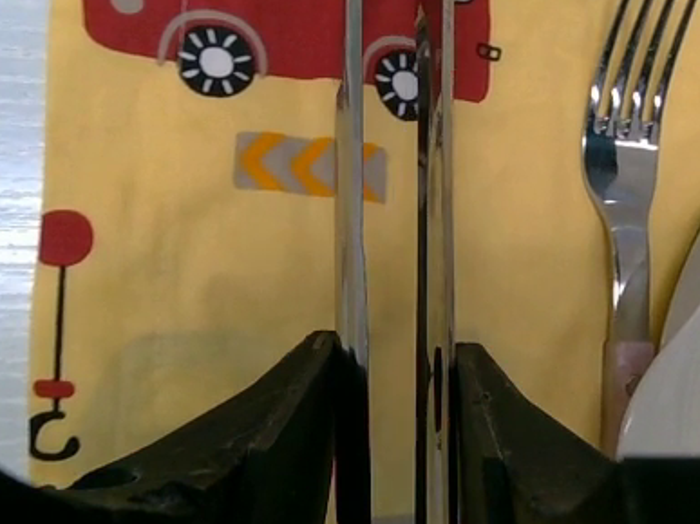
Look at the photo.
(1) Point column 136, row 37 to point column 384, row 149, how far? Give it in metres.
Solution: 0.063 m.
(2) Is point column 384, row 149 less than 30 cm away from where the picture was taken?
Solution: Yes.
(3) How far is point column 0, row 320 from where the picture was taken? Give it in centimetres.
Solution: 16.4 cm.
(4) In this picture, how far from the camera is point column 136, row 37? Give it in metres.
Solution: 0.172 m.
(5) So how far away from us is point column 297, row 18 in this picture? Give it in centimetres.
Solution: 17.8 cm.
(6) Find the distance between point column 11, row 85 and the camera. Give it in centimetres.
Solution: 16.7 cm.
